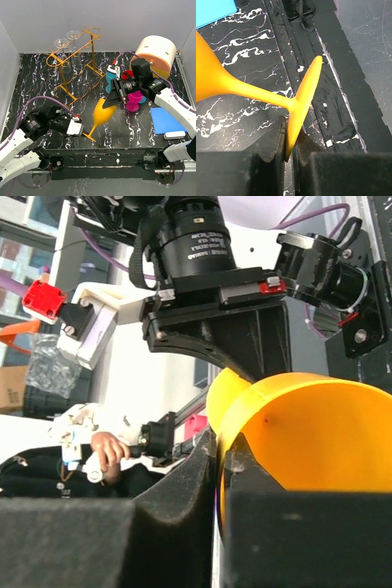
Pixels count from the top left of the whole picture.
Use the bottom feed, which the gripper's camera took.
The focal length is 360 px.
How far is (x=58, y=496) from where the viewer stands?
1.124 metres

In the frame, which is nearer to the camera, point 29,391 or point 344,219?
point 344,219

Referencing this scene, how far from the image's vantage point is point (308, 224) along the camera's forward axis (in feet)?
2.166

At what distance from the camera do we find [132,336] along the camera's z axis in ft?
7.793

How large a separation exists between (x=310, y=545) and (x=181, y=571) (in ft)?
0.112

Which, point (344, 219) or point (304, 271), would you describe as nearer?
point (304, 271)

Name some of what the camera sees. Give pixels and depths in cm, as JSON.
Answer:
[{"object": "orange bowl", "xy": [337, 433], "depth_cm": 18.0}]

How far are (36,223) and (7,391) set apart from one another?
152.5 centimetres

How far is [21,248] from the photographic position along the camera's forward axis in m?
2.826

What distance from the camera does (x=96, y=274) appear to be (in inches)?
98.58

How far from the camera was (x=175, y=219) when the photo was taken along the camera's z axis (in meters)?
0.251

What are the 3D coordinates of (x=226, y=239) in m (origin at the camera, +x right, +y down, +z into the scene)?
(0.023, -0.111, 0.257)

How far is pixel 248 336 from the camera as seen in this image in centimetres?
25.8

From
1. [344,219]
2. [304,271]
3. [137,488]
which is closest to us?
[304,271]

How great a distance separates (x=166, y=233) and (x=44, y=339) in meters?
2.164

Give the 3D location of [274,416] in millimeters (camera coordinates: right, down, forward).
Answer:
(45, 14, 201)

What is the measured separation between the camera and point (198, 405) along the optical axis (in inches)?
38.28

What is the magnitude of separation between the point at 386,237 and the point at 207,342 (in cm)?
39.0
